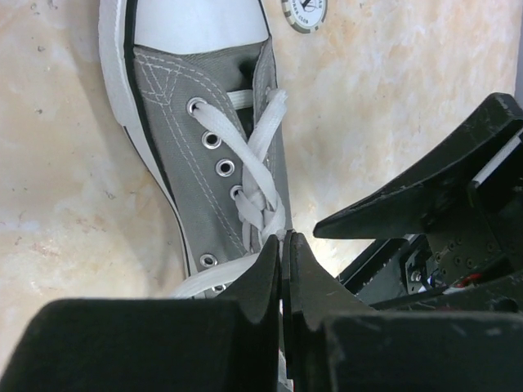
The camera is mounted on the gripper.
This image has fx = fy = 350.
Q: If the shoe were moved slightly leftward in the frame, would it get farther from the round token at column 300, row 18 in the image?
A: Yes
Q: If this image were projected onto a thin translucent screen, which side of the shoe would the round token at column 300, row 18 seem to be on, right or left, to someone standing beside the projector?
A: Right
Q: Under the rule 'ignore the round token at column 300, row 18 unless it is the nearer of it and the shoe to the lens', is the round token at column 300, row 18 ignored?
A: Yes
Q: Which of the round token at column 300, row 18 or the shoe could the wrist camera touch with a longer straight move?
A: The round token
